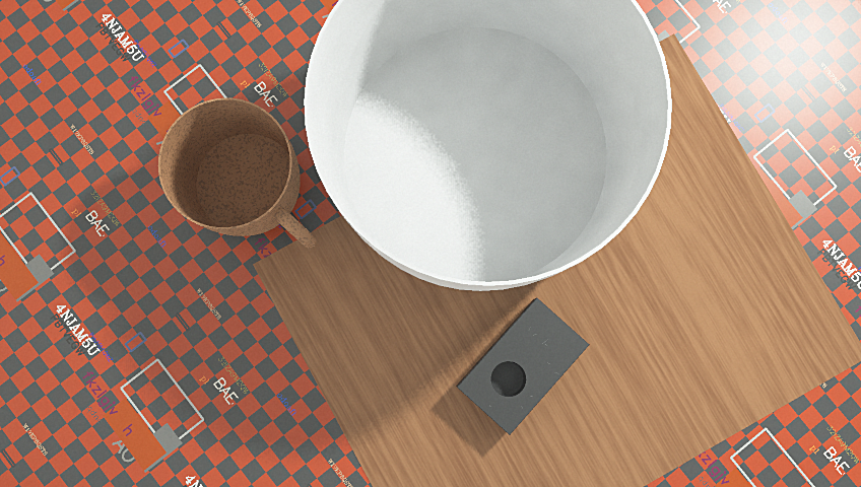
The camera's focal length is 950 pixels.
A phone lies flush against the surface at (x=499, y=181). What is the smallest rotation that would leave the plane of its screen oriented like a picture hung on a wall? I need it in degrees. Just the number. 90
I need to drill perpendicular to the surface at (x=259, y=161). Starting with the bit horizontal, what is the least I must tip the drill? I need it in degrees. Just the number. 90
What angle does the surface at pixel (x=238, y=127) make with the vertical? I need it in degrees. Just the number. 7
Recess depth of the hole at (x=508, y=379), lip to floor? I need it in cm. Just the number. 2
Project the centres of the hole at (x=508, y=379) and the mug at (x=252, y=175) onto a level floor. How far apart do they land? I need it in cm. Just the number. 25
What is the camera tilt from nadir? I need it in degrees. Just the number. 6
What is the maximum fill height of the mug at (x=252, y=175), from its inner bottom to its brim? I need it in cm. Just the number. 8
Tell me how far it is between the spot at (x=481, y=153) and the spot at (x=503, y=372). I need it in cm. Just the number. 17
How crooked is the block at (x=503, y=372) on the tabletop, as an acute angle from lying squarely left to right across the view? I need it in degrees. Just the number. 48
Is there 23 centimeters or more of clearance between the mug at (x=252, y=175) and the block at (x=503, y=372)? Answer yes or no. No.
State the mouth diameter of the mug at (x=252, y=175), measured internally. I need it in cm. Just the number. 9
